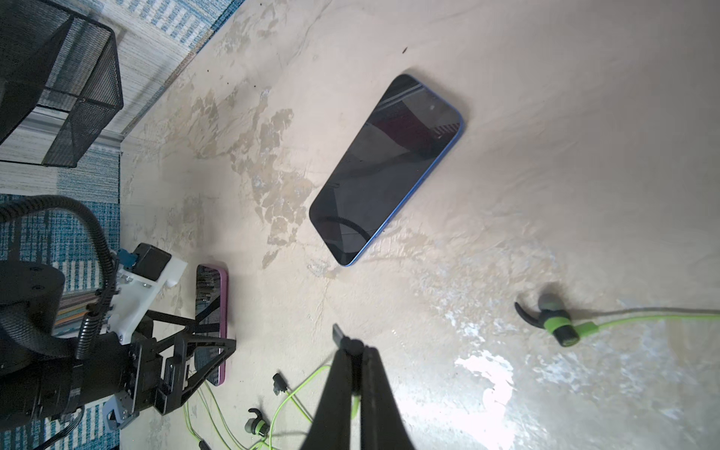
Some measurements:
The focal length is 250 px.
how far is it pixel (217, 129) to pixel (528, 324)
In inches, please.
17
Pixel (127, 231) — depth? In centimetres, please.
60
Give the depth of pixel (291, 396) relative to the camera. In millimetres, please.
269
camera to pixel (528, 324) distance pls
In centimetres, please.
16
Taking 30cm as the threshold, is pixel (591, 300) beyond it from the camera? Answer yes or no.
no
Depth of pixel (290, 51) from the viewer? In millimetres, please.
290
